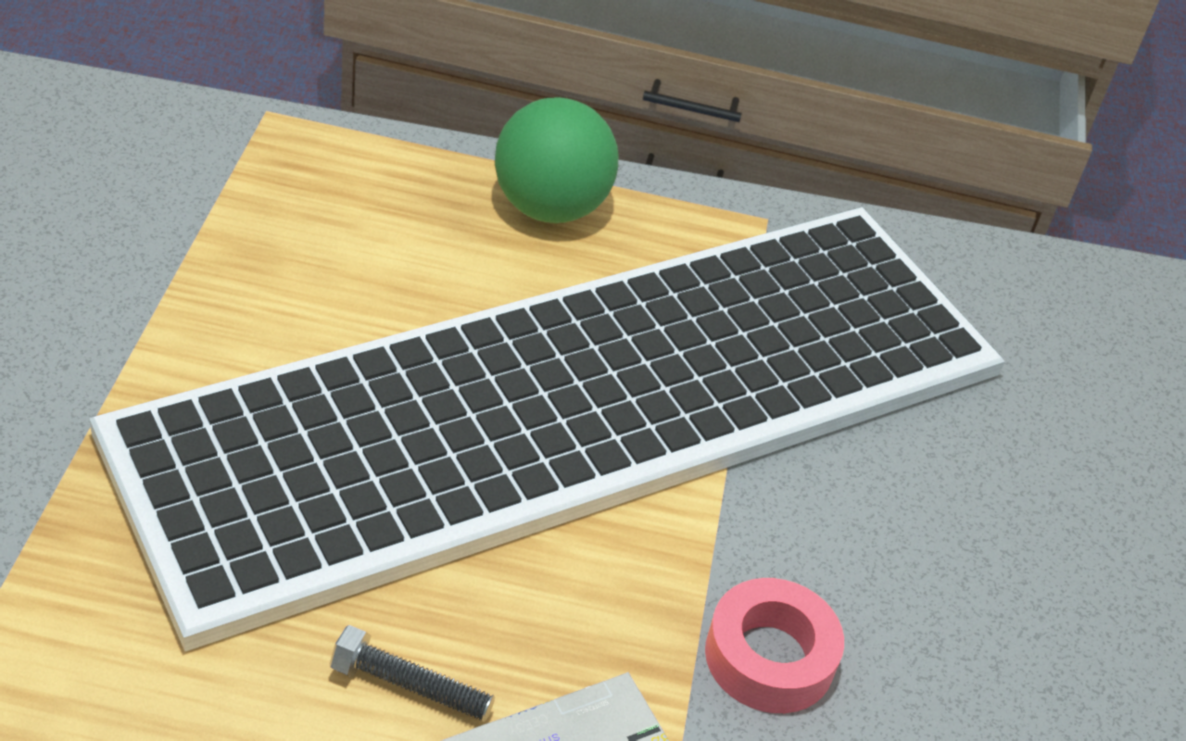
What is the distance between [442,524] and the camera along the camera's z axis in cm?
71.6

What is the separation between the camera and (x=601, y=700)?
639 millimetres

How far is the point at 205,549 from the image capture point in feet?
2.27

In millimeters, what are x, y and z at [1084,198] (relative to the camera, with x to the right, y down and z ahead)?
(644, -225, 2145)

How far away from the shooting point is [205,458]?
728 mm

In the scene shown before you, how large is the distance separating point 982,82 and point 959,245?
1064 mm

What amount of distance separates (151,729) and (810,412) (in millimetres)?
340

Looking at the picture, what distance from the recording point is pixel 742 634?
0.72 m

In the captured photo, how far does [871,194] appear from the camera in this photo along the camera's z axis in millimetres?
1973

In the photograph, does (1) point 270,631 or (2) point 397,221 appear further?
(2) point 397,221

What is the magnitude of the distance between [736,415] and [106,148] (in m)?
0.38

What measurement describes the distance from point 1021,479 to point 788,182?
3.985ft

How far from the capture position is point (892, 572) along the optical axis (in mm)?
753

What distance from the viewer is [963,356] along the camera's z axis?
2.753 ft

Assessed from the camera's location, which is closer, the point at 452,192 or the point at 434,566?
the point at 434,566

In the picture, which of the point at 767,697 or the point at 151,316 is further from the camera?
the point at 151,316

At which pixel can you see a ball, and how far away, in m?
(556,160), 0.846 m

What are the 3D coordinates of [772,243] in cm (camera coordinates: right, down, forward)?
(9.6, -6.8, 87.9)
